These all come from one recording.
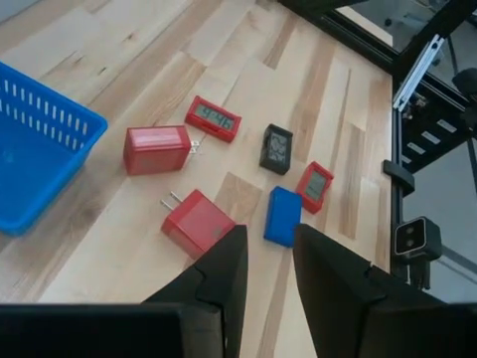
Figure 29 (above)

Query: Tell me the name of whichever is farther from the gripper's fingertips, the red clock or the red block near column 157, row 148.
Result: red clock
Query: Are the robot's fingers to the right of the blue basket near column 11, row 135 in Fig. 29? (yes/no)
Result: Yes.
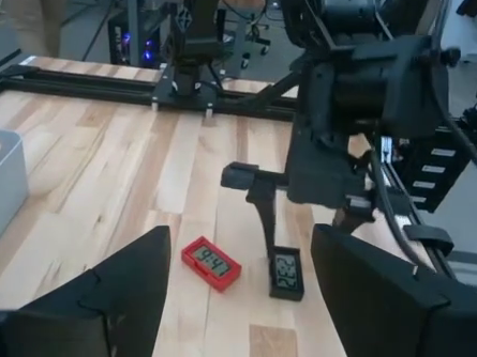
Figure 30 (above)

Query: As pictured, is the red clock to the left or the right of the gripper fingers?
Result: left
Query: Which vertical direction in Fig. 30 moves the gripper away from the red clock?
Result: up
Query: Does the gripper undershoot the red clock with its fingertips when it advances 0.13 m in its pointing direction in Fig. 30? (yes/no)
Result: Yes.
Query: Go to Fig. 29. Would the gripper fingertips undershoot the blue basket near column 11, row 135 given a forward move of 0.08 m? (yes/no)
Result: Yes.
